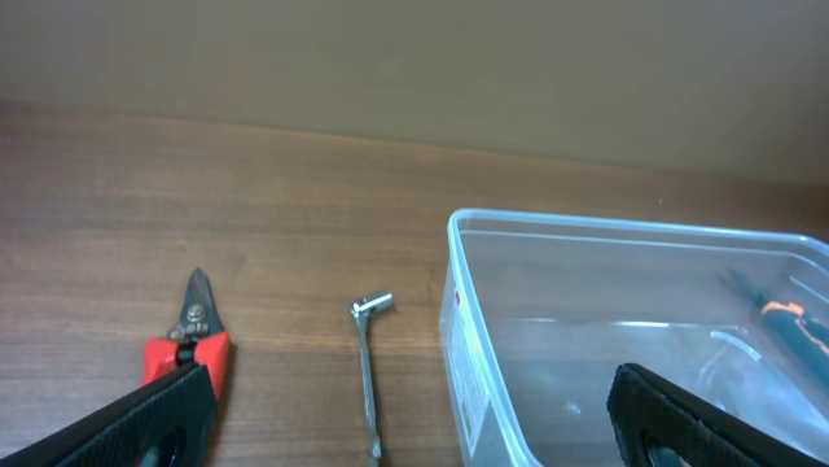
Poking the orange-and-black pliers seen at (197,343) so it drifts away from the wrench seen at (376,302): left or right side, as the camera sees it?
a) right b) left
-> a
If the robot clears objects from left to right in the image, which does it pick first, the wrench seen at (376,302) or the orange-and-black pliers seen at (197,343)?
a) the orange-and-black pliers b) the wrench
-> a
